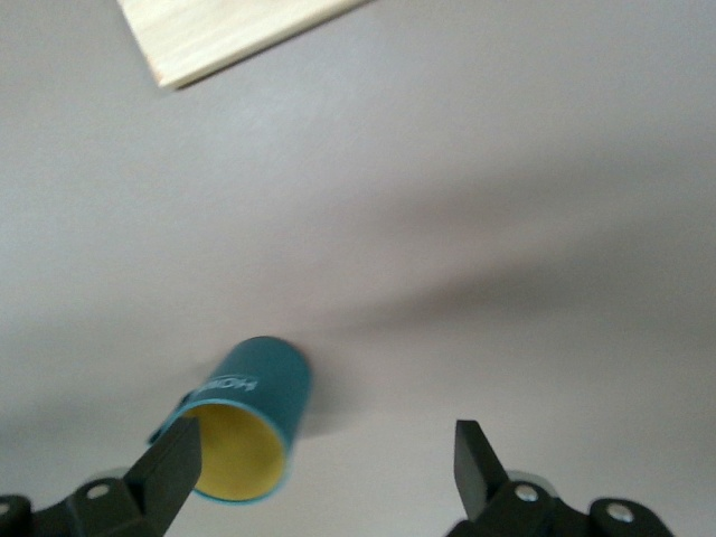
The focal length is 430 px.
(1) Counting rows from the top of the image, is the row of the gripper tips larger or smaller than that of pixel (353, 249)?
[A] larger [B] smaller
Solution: [A] larger
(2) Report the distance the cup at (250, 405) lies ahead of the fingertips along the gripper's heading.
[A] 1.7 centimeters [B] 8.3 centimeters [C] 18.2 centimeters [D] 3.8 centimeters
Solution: [B] 8.3 centimeters
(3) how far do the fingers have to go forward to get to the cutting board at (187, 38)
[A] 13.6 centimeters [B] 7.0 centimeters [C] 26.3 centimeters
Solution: [A] 13.6 centimeters
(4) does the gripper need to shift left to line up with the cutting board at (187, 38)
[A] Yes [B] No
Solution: [A] Yes
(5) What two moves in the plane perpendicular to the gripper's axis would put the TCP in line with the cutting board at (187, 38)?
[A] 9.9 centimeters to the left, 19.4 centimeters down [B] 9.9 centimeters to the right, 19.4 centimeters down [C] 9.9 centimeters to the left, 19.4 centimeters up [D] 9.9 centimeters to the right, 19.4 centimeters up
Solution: [C] 9.9 centimeters to the left, 19.4 centimeters up
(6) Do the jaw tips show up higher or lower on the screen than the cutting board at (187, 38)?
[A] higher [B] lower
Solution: [B] lower
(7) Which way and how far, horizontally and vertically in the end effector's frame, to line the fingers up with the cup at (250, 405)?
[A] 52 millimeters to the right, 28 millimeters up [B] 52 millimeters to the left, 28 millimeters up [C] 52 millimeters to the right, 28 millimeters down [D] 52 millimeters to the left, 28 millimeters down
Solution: [D] 52 millimeters to the left, 28 millimeters down
